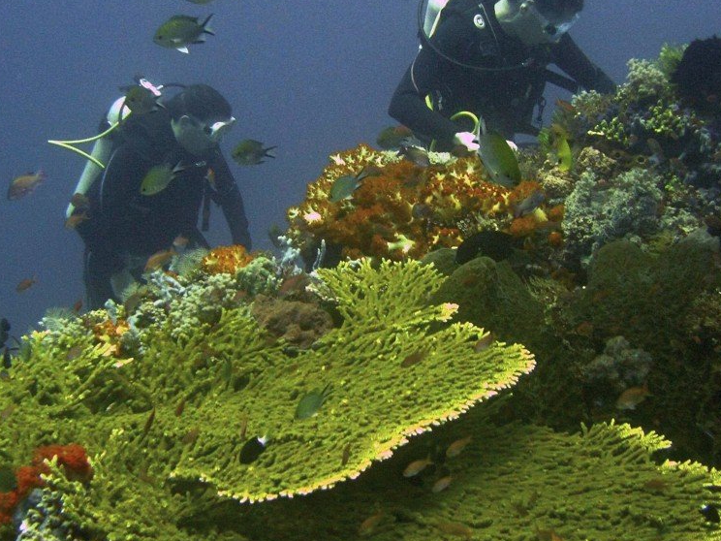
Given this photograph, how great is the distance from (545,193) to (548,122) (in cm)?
425

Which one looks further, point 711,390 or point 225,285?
point 225,285

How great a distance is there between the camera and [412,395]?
10.5 ft

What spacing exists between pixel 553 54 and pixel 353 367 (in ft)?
23.9

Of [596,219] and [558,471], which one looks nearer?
[558,471]

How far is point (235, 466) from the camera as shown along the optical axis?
295 centimetres

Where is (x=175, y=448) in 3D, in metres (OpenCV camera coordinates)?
(-0.90, 0.87, 3.22)

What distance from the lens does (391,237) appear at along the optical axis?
5.95 meters

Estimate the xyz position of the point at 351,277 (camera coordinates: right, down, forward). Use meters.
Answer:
(-0.06, 0.05, 4.46)

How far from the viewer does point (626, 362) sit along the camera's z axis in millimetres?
3652

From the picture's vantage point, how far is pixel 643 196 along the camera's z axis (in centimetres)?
562

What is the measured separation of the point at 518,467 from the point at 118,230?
983cm

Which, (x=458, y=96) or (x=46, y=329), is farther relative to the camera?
(x=458, y=96)

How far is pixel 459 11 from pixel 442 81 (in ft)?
3.22

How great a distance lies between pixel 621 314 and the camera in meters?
3.89

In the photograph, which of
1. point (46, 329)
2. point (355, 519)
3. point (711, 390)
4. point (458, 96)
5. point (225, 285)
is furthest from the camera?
point (458, 96)

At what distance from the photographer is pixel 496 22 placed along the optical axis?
29.3ft

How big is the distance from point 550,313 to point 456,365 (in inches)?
39.6

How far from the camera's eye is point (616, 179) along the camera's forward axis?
19.6 feet

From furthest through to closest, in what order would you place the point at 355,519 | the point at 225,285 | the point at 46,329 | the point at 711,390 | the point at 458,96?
the point at 458,96, the point at 46,329, the point at 225,285, the point at 711,390, the point at 355,519

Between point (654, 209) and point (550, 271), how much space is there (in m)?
1.09

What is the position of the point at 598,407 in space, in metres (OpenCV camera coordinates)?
(1.39, 0.80, 3.71)

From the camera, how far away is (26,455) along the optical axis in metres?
3.45
